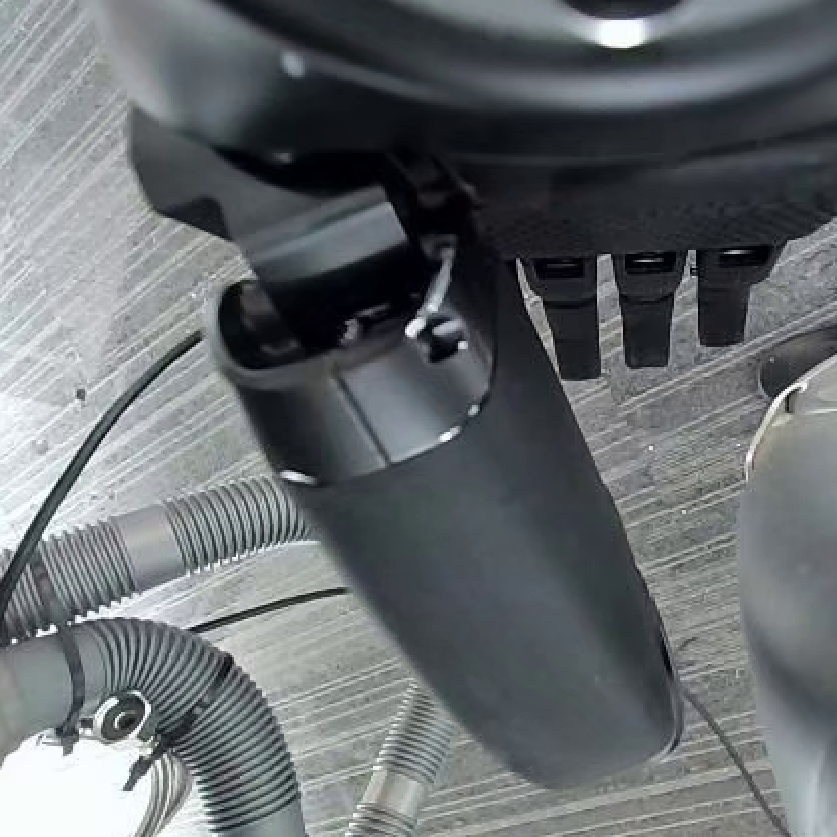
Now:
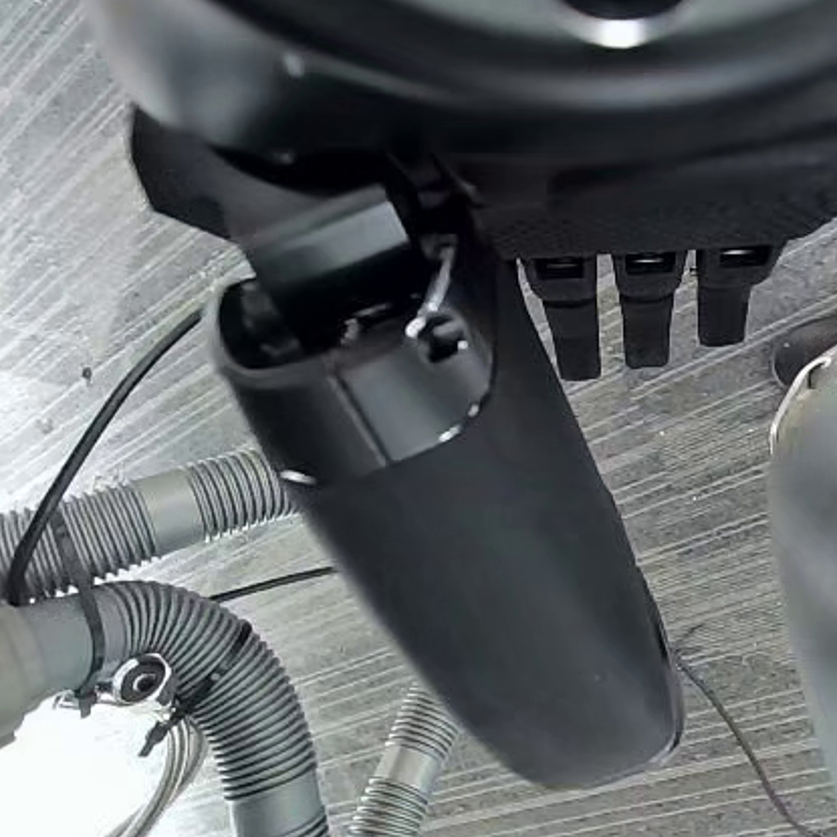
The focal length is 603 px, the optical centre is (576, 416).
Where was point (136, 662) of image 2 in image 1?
[116, 700]
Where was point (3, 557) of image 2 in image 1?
out of view
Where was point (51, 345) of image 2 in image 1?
[45, 367]
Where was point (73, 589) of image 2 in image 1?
[54, 629]
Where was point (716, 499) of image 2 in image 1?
[706, 512]
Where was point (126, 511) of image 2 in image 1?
[105, 550]
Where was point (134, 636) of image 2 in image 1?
[114, 673]
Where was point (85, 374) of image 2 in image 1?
[79, 395]
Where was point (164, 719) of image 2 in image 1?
[147, 753]
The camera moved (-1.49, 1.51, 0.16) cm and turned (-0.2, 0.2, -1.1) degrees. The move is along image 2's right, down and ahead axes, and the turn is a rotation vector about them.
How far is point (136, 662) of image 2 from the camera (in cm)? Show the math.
In image 1: (116, 700)
Lens distortion: small
With the camera's turn undone = (116, 700) rotated by (0.2, -0.2, 1.1) degrees = (108, 689)
Parallax in x = 108 - 136 = -28 px
Pixels from centre = 108 - 576 = -468 px
Depth = (focal length * move right - pixels from centre * move ahead) / parallax = (603 * (-1.49) - (-468) * 0.16) / (-28) = (-898.47 - (-74.88)) / (-28) = -823.59 / (-28) = 29.4 cm
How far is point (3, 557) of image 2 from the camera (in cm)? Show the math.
In image 1: out of view, so can't triangulate
Depth ≈ 27.9 cm
